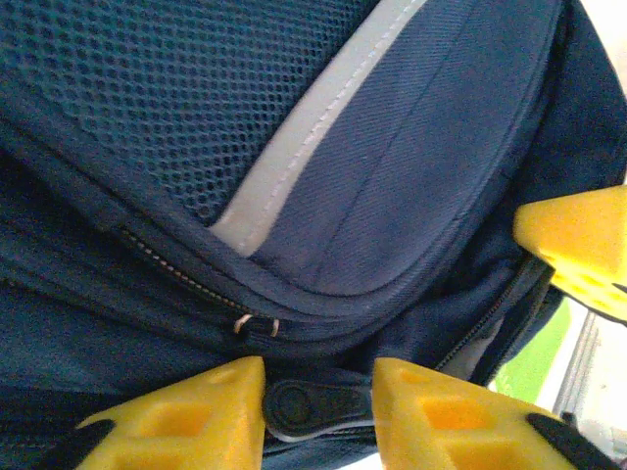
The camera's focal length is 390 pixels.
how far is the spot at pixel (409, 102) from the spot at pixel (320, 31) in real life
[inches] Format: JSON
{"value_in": 1.1}
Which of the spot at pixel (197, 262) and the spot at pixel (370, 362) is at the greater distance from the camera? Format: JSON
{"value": "spot at pixel (370, 362)"}
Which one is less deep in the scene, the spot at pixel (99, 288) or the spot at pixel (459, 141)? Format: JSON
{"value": "spot at pixel (99, 288)"}
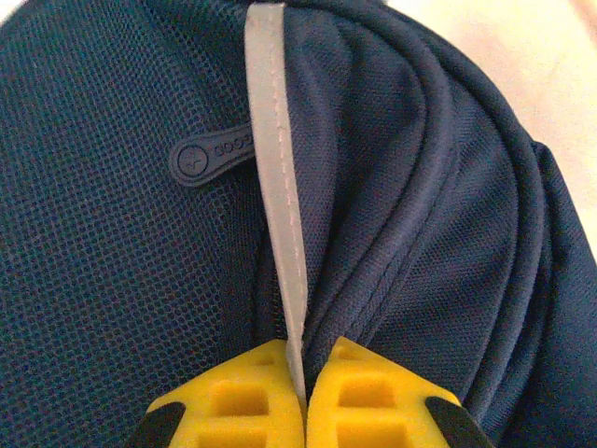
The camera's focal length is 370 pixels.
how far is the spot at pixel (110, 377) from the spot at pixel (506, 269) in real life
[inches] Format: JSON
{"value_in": 4.6}
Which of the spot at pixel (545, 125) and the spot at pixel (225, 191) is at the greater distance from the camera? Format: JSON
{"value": "spot at pixel (545, 125)"}
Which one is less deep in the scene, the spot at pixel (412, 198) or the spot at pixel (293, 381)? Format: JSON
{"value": "spot at pixel (293, 381)"}
